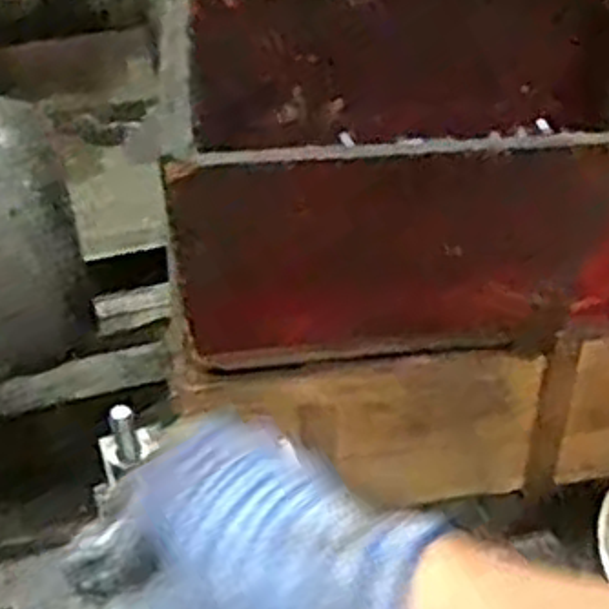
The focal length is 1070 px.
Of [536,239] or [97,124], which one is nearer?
[536,239]

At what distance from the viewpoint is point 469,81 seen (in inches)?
33.61

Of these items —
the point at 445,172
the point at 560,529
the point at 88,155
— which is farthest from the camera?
the point at 88,155

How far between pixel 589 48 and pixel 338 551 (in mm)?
544

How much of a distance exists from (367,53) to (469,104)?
0.306ft

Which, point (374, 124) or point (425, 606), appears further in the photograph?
point (374, 124)

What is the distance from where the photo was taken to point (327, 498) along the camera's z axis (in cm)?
38.2

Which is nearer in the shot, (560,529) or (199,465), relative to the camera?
(199,465)

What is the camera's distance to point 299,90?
849 millimetres

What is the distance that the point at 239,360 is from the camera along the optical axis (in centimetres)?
68.9

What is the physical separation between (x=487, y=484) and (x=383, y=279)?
0.803 ft

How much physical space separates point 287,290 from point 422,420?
0.551ft

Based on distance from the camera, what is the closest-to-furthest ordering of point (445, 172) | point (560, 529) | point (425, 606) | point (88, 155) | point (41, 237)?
point (425, 606) → point (445, 172) → point (41, 237) → point (560, 529) → point (88, 155)

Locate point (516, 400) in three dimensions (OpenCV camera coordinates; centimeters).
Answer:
(15.1, 6.8, 74.8)

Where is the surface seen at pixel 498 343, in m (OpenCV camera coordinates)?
(0.132, 0.026, 0.717)

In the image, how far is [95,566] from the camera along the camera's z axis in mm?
424

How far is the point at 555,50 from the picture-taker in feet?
2.710

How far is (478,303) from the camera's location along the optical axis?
687mm

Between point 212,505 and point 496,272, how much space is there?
33.8cm

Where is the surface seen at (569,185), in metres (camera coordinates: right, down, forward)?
(0.161, -0.072, 0.641)

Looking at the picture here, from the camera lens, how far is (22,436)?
0.864 meters

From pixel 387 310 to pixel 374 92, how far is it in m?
0.247

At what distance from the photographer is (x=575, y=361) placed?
0.728m
